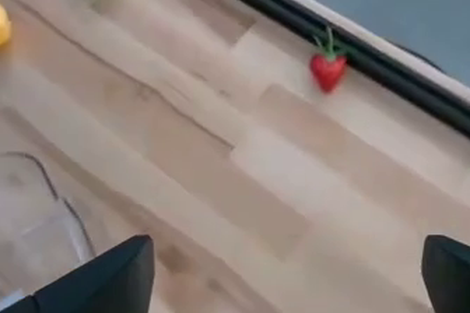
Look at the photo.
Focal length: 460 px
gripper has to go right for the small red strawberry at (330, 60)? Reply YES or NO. YES.
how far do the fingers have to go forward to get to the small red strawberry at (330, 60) Around 31.7 cm to go.
